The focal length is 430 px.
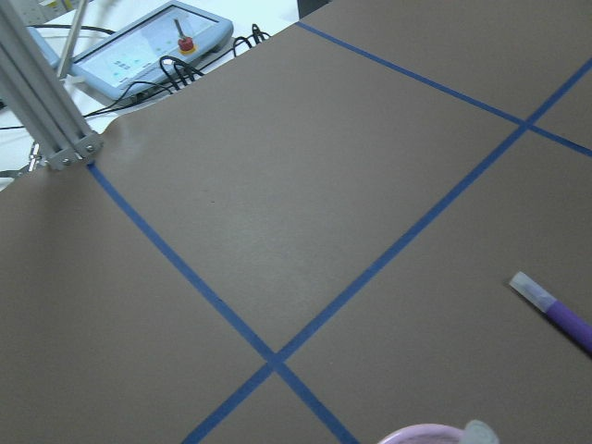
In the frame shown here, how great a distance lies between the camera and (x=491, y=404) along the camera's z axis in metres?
0.320

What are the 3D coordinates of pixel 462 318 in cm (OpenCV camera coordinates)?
(14.1, 8.0, 36.4)

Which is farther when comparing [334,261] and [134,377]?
[334,261]

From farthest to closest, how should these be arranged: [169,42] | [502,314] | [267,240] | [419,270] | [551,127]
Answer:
[169,42], [551,127], [267,240], [419,270], [502,314]

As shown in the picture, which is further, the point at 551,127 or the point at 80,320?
the point at 551,127

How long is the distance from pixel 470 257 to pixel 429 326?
83 millimetres

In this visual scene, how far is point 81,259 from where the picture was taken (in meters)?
0.450

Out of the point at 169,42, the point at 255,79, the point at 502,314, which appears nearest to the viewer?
the point at 502,314

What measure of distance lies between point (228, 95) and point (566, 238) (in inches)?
17.40

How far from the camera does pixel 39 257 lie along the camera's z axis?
45.9cm

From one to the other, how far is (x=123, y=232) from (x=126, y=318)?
106 mm

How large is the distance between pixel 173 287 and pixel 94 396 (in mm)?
113

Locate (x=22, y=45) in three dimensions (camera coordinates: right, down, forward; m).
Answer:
(-0.283, -0.184, 0.442)

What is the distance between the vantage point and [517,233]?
409 millimetres

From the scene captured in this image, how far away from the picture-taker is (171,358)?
372 mm

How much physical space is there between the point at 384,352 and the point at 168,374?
0.182m

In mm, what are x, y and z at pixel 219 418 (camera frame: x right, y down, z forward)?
(-60, 153, 337)

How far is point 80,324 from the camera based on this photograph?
1.323 ft

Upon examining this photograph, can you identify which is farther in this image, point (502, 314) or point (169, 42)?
point (169, 42)

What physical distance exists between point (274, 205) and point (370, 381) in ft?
0.684

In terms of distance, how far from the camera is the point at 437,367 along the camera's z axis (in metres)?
0.342

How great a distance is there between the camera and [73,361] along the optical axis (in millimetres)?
381

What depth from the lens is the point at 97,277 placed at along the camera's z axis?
1.424ft
